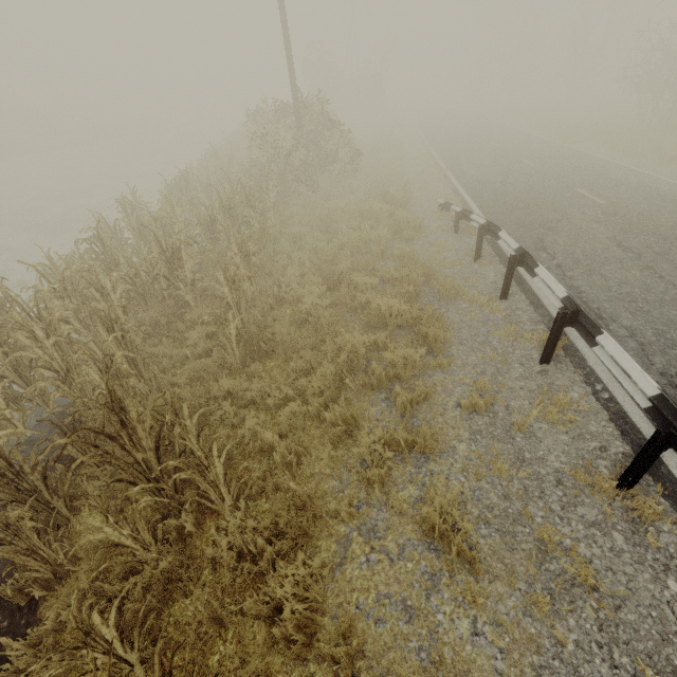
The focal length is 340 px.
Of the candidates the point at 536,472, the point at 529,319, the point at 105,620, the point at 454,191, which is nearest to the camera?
the point at 105,620

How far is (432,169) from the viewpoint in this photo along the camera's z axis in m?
17.0

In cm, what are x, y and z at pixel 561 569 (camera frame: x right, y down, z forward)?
(205, 213, 312)

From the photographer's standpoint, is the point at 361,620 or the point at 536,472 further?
the point at 536,472

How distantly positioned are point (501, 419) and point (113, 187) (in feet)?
83.9

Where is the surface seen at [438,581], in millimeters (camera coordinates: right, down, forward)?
(919, 2233, 3113)

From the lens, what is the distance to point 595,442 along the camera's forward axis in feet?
13.5

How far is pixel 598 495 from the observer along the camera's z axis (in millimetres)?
3623

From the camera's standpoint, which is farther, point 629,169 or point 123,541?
point 629,169

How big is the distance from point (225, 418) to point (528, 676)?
428cm

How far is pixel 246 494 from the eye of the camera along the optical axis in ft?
12.5

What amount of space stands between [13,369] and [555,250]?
10703 millimetres

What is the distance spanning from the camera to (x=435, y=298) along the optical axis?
7.10m

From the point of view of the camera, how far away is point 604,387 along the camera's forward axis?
465 cm

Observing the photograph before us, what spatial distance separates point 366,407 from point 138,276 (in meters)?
5.25

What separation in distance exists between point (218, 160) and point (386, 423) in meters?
19.2

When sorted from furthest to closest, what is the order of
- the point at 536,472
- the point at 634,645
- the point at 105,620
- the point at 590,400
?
the point at 590,400 > the point at 536,472 > the point at 105,620 > the point at 634,645

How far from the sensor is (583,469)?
12.2 feet

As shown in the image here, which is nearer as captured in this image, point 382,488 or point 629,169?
point 382,488
